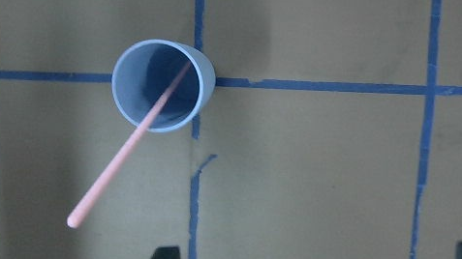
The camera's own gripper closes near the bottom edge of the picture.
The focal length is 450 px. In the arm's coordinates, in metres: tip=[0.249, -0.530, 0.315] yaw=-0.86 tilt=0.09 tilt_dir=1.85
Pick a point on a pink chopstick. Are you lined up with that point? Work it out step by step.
Pink chopstick: at (80, 212)
Going straight down, the gripper lands at: (319, 129)
Gap right in the picture ~ -0.158 m
Gap up in the picture ~ -0.026 m
Picture right, in the arm's axes = (cos(yaw), sin(yaw)) = (cos(-0.86), sin(-0.86)) = (0.652, -0.758)
Picture up, in the arm's axes = (-sin(yaw), cos(yaw)) = (0.758, 0.652)
Move = gap right * picture right + gap up * picture up = -0.158 * (0.652, -0.758) + (-0.026) * (0.758, 0.652) = (-0.123, 0.103) m
Target = tip + move = (0.249, -0.530) + (-0.123, 0.103) = (0.126, -0.427) m
Distance to move = sqrt((-0.123)**2 + 0.103**2) = 0.160 m
Lined up (within 0.02 m)? 0.160 >= 0.02, so no
